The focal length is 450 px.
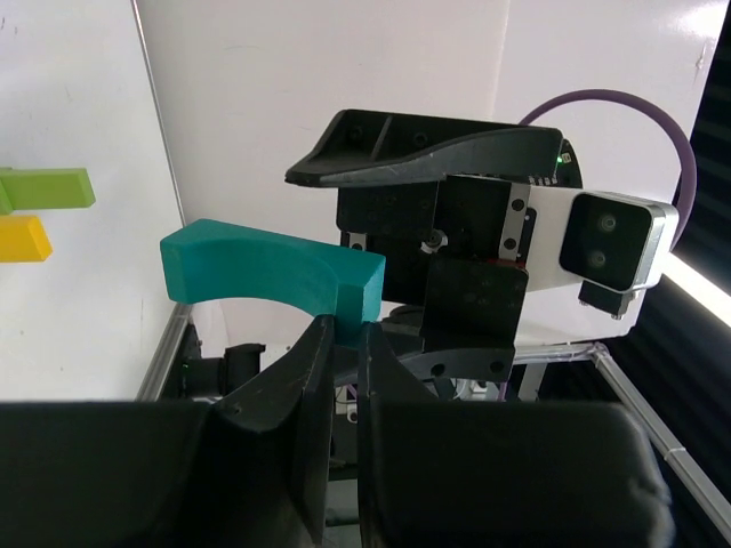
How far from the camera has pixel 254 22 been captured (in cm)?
68.8

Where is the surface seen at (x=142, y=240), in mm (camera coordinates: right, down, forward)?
(-296, -50, 591)

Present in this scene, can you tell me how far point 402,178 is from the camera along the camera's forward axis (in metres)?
0.17

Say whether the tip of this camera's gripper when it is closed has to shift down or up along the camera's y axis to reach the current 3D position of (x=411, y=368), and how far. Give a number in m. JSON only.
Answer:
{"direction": "down", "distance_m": 0.026}

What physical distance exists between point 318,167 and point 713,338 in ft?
9.70

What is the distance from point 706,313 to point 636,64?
2.26m

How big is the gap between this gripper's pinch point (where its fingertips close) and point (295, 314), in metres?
0.88

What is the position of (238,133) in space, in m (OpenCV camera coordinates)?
(-0.221, -0.252, 0.777)

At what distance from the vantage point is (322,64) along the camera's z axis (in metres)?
0.73

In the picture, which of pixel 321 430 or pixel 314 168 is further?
pixel 314 168

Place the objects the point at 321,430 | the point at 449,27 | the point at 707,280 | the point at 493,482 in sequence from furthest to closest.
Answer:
1. the point at 707,280
2. the point at 449,27
3. the point at 321,430
4. the point at 493,482

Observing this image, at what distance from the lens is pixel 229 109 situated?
0.75 meters

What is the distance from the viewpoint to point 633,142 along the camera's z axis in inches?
32.91

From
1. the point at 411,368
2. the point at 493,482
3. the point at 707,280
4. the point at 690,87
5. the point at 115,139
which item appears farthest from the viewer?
the point at 707,280

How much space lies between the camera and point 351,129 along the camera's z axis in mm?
211

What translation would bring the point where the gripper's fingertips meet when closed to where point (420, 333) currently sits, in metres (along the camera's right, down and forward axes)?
(0.034, 0.011, 0.075)

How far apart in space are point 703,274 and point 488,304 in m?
2.81

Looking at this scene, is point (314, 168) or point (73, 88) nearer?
point (314, 168)

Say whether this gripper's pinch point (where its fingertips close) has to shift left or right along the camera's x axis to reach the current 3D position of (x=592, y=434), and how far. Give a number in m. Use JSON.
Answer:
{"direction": "right", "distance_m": 0.023}

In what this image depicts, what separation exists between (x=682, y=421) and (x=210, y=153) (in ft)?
9.59

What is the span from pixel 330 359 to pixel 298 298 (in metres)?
0.06

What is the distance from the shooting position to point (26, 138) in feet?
1.20

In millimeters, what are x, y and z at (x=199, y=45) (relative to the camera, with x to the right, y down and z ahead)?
(-261, -366, 698)

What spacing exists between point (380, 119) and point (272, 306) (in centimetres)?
82.1

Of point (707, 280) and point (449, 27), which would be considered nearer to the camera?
point (449, 27)

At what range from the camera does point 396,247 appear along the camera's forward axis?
24.9 centimetres

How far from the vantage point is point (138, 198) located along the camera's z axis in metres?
0.58
